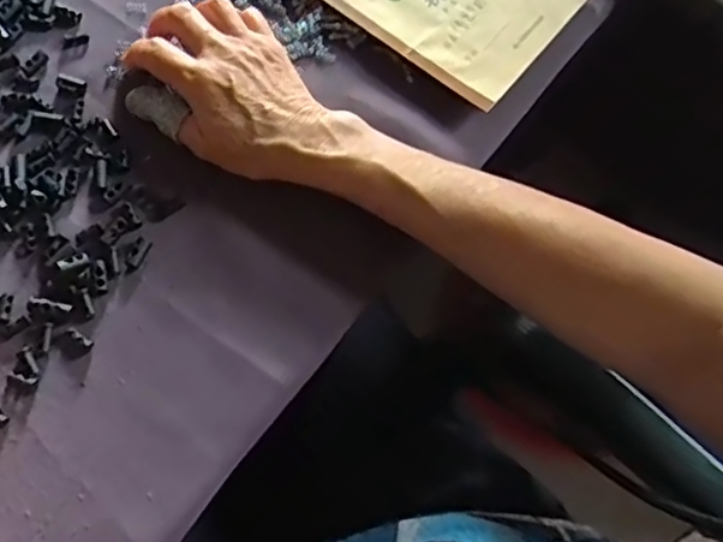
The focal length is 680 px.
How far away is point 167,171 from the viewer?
39.2cm

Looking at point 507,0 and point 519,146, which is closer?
point 507,0

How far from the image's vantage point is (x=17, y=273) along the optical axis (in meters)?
0.36

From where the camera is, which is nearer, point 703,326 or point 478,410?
point 703,326

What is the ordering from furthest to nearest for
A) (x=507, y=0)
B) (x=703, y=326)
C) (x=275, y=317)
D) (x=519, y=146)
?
(x=519, y=146) → (x=507, y=0) → (x=275, y=317) → (x=703, y=326)

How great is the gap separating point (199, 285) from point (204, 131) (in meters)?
0.09

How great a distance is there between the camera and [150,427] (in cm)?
35.6

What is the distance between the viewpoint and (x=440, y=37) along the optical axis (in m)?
0.45

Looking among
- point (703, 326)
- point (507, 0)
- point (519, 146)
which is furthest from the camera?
point (519, 146)

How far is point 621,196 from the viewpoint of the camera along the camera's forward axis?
0.73 meters

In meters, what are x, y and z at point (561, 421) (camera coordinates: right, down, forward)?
(0.119, 0.090, 0.470)

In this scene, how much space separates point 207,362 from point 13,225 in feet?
0.45

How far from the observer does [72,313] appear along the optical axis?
1.176 feet

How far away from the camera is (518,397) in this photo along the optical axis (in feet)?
1.57

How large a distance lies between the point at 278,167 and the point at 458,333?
17.7cm

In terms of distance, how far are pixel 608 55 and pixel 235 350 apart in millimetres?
413

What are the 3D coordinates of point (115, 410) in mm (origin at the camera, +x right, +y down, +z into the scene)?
(-130, 73, 355)

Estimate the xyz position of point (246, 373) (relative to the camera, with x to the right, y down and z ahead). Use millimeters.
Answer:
(-64, 54, 373)

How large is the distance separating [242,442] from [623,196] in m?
0.51

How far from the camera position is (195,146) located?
15.26 inches

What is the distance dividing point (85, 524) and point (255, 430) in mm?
94

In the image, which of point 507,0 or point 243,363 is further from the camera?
point 507,0

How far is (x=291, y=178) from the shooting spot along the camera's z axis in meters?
0.39
